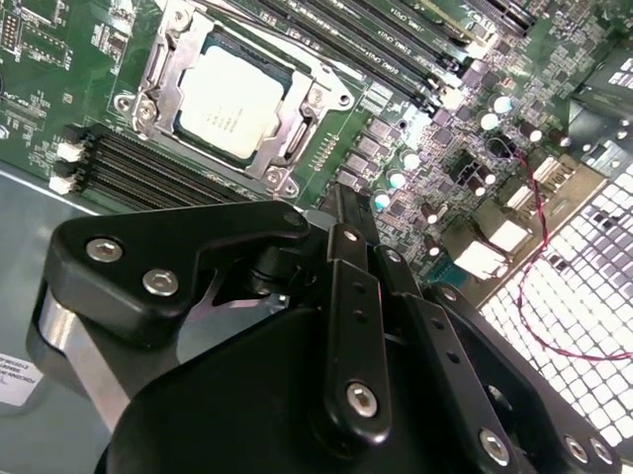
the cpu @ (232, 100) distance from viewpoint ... 185 mm
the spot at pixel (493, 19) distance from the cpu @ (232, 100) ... 122 mm
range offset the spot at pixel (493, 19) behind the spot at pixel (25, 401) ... 38 mm
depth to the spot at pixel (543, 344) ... 166 mm
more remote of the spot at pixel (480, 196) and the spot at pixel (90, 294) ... the spot at pixel (480, 196)
